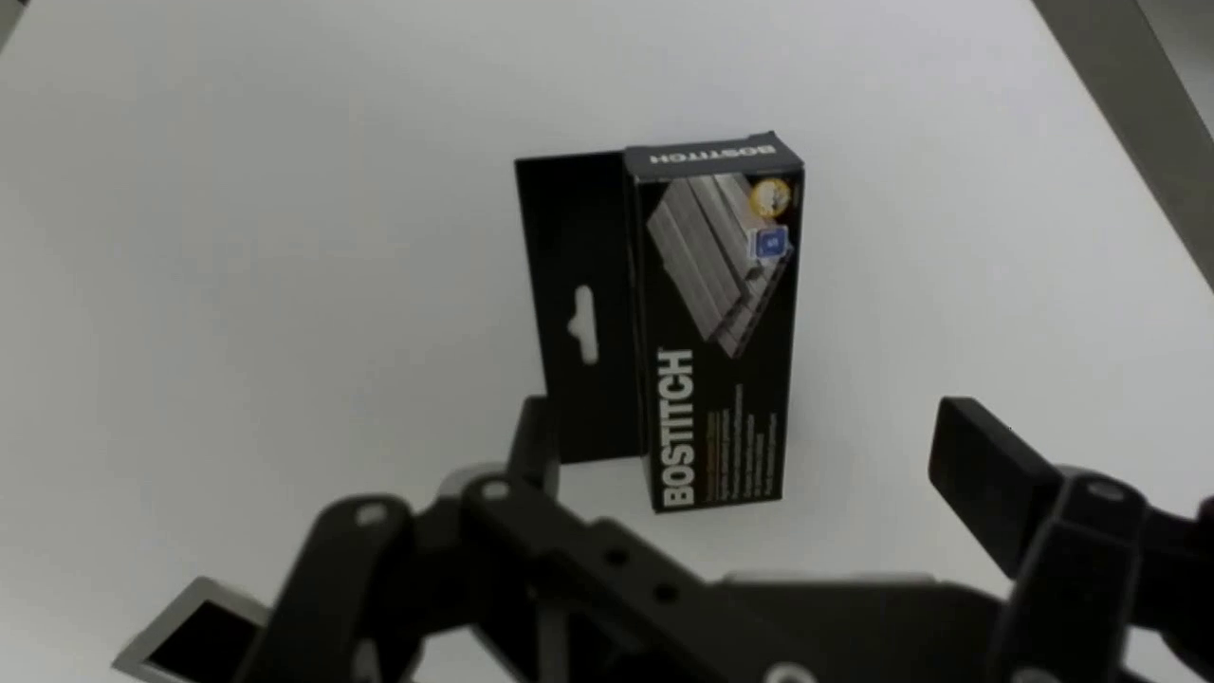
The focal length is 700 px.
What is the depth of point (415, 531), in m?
0.109
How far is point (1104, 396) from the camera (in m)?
0.244
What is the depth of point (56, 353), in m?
0.215
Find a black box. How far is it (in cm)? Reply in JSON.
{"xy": [659, 224], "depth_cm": 17.1}
